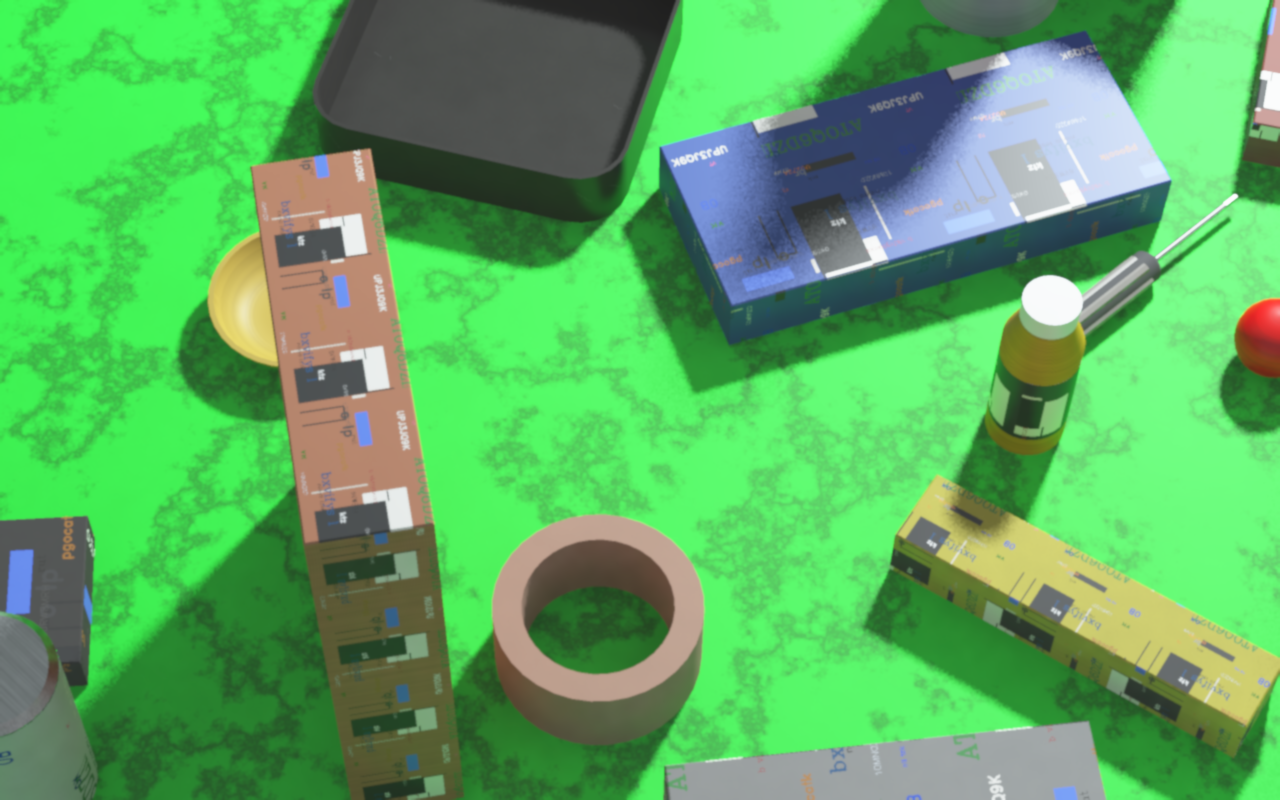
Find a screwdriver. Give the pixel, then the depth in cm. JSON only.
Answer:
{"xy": [1131, 279], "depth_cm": 152.1}

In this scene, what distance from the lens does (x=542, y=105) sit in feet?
5.268

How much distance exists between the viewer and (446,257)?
5.085ft

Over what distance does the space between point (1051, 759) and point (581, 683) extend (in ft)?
0.749

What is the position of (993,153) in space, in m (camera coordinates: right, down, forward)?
(0.196, -0.137, 1.545)

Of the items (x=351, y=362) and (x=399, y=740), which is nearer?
(x=351, y=362)

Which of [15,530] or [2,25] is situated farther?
[2,25]

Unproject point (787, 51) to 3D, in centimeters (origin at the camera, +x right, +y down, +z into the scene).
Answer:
(8.7, -20.5, 163.3)

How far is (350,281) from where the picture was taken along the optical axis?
1215 mm

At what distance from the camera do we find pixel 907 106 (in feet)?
5.126

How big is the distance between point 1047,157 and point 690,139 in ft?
0.651

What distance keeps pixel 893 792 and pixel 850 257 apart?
330mm

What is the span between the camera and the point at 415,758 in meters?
1.324

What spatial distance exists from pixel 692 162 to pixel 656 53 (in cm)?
11.5

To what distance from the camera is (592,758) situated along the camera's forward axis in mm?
1383

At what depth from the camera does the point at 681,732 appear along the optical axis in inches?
54.77

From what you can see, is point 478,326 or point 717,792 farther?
point 478,326

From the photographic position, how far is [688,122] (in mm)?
1604
